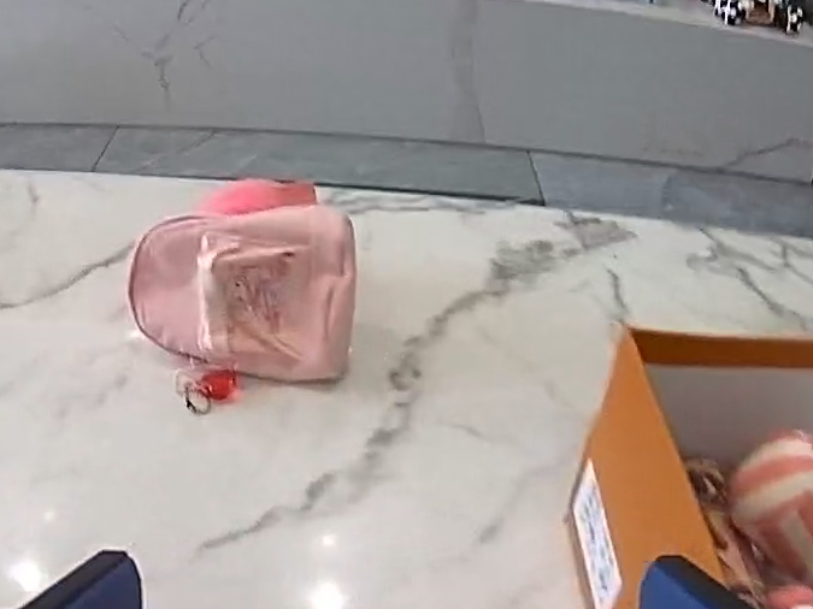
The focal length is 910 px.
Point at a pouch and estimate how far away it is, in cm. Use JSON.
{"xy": [245, 294], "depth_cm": 46.9}
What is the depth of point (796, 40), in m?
1.56
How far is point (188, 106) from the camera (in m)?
1.64
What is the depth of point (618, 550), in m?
0.35
